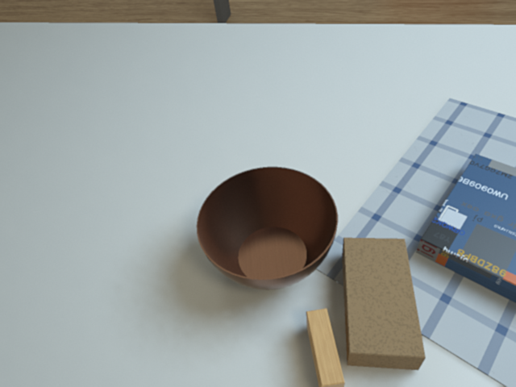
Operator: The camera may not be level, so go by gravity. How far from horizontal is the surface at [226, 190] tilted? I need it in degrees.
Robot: Approx. 79°.
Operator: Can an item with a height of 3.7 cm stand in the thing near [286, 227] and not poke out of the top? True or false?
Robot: True.
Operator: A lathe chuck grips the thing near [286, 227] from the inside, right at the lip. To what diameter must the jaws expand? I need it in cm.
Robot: Approx. 13.2 cm.
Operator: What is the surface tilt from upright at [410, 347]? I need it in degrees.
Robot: Approx. 90°.
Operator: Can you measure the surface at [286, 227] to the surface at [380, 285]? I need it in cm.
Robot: Approx. 12.6 cm.
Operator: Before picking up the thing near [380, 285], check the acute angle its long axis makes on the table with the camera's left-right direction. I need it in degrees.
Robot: Approx. 84°.
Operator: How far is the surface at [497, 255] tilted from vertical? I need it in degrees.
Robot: Approx. 90°.
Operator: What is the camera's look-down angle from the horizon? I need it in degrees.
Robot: Approx. 48°.
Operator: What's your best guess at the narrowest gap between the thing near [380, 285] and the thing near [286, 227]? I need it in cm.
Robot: Approx. 1.5 cm.
